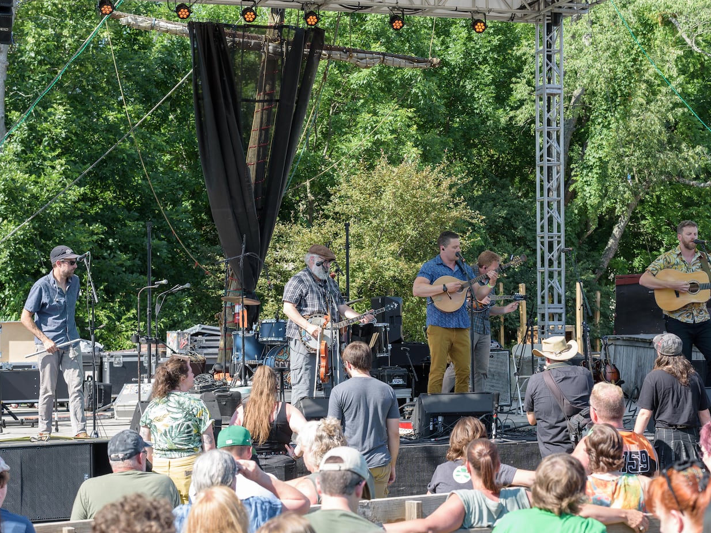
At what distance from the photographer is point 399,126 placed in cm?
2399

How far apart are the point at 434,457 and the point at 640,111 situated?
1744 cm

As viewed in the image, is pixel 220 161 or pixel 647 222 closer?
pixel 220 161

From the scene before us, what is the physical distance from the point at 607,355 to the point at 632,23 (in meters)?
15.3

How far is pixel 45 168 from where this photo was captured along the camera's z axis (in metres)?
20.2

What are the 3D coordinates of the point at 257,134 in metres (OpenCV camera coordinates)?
(-1.30, -1.75, 12.62)

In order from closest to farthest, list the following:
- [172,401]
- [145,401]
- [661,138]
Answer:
[172,401] < [145,401] < [661,138]

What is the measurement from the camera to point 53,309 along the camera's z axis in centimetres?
810

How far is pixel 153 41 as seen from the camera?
2524cm

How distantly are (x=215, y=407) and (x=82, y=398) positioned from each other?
113 centimetres

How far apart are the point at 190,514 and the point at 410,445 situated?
14.8ft

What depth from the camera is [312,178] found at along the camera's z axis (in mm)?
24294

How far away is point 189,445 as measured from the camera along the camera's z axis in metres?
5.43

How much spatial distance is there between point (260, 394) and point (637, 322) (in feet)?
26.3

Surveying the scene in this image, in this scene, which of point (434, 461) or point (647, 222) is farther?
point (647, 222)

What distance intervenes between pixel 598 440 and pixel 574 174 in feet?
68.4

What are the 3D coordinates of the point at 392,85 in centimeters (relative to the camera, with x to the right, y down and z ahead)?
(102, -500, 2614)

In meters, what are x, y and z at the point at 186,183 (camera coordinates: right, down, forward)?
(-4.28, -2.11, 24.10)

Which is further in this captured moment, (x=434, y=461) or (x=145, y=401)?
(x=145, y=401)

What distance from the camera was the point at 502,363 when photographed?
34.8 ft

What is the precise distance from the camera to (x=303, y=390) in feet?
26.7

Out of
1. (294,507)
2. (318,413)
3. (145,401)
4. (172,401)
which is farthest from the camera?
(145,401)

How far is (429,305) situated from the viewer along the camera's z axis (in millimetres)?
8813
